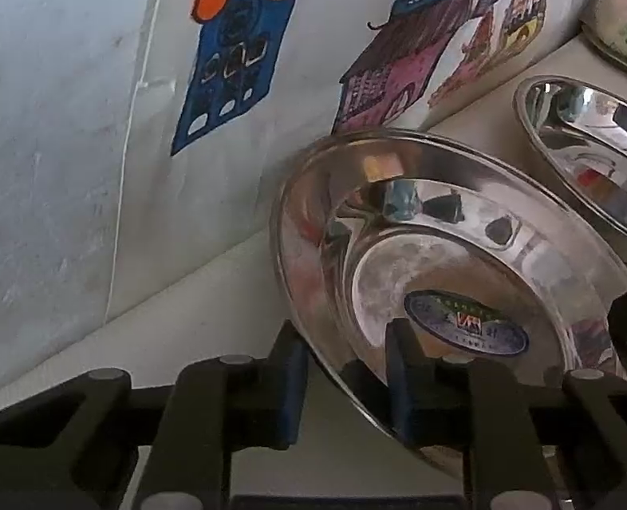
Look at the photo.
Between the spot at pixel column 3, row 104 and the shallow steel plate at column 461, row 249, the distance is 17 centimetres.
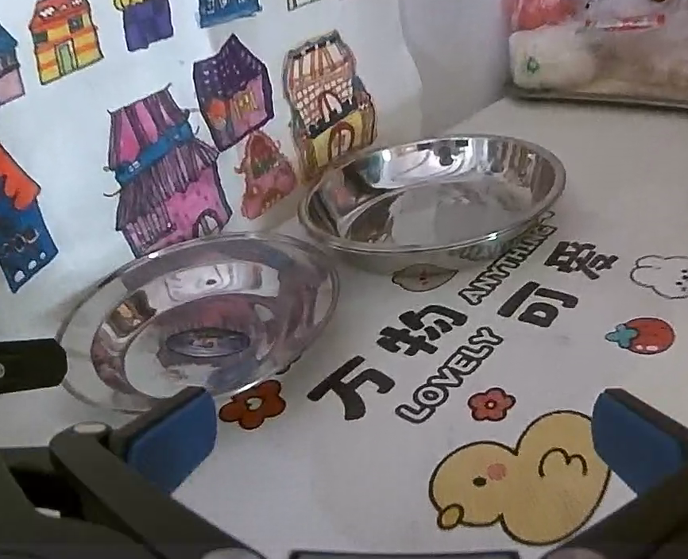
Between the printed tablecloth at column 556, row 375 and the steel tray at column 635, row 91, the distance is 36 centimetres.
